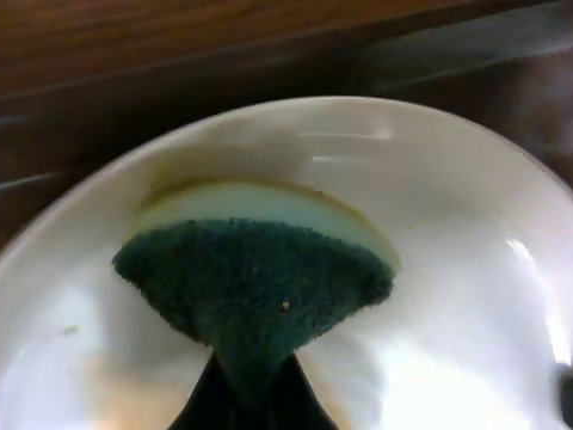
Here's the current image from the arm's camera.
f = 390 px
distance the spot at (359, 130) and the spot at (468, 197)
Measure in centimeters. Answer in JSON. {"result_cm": 3.9}
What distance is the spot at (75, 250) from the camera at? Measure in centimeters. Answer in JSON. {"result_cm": 8.7}
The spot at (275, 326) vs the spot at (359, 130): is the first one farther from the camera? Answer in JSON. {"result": false}
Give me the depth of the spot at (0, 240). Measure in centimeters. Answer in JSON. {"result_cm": 8.5}
